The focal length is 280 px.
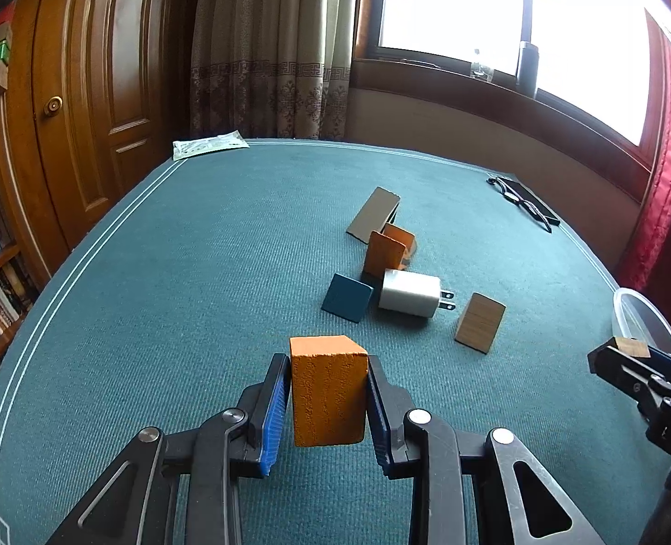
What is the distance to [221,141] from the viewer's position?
48.5cm

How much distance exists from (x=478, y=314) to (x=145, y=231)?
1.067 feet

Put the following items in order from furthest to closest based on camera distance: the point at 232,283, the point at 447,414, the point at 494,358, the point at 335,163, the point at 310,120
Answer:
the point at 310,120 > the point at 335,163 > the point at 232,283 > the point at 494,358 > the point at 447,414

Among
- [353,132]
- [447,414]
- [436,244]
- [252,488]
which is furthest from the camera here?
[353,132]

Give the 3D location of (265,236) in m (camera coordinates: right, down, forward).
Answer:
(-0.066, -0.035, 0.262)

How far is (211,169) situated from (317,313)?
0.322 meters

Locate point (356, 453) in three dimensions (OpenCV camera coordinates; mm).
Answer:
(12, 94, 125)

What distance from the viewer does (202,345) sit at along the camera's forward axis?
0.163 meters

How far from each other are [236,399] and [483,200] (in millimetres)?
445

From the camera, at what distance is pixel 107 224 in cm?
25.7

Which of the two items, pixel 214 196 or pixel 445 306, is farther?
pixel 214 196

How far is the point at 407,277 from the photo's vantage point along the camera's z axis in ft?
0.668

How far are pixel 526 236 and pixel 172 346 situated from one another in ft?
1.430

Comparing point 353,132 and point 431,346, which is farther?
point 353,132

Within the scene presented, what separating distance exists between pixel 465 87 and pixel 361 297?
2.605 feet

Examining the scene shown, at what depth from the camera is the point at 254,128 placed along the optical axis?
89.5cm

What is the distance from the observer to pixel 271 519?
92mm

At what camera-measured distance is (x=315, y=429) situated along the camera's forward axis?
0.097 meters

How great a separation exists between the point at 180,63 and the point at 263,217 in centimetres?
109.4

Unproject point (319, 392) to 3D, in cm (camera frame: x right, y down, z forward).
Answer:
(-0.6, 4.4, 9.8)

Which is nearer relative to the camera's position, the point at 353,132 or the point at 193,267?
the point at 193,267

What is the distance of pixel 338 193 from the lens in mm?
348

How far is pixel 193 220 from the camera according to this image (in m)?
0.274
